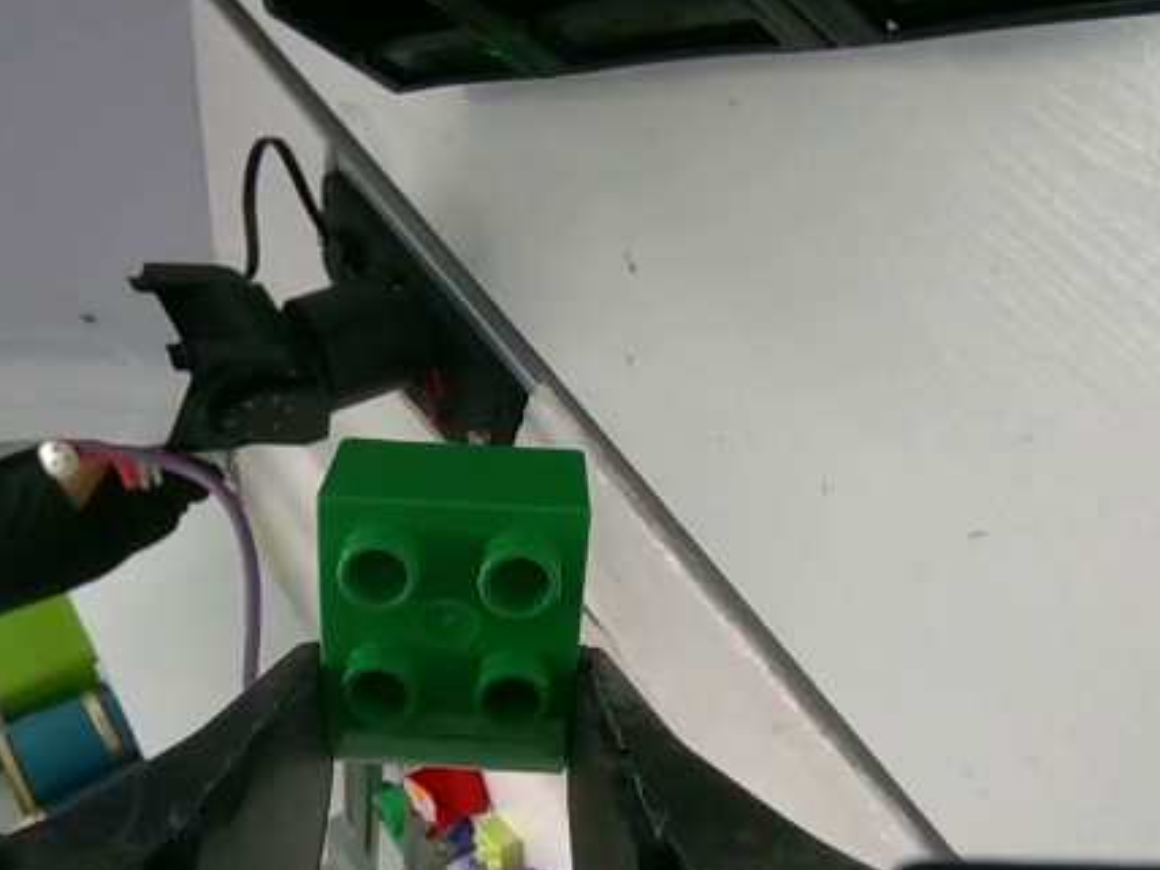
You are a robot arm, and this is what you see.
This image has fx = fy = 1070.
- the green lego at (453, 546) depth estimate: 0.128 m
- the green lego at (453, 546) real width: 0.032 m
